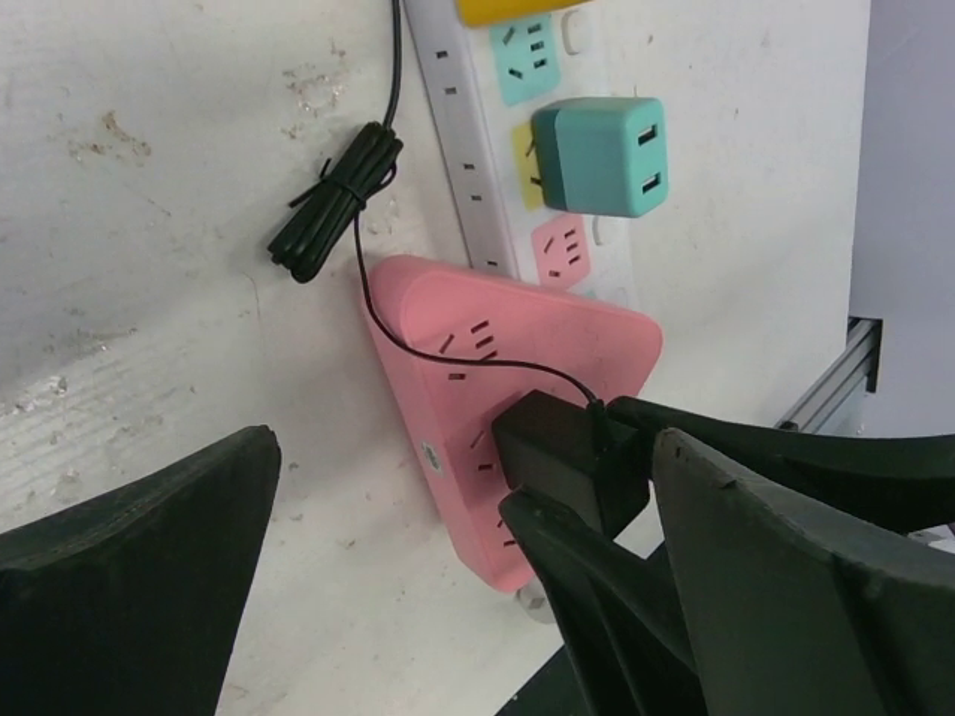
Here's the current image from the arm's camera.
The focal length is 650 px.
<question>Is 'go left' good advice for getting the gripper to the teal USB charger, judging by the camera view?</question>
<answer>no</answer>
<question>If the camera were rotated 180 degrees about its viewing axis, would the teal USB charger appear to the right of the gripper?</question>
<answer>no</answer>
